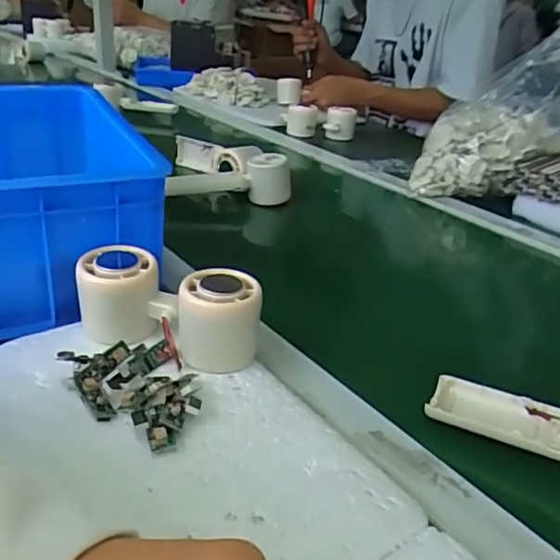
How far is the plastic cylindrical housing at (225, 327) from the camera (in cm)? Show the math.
Endpoints: (220, 268), (220, 374)
Real size ≈ 7.4 cm
Size in the image = 374 − 268 = 106 px
Focal length ≈ 560 px
Distance = focal length × real size / size in the image = 560 × 7.4 / 106 = 39.1 cm
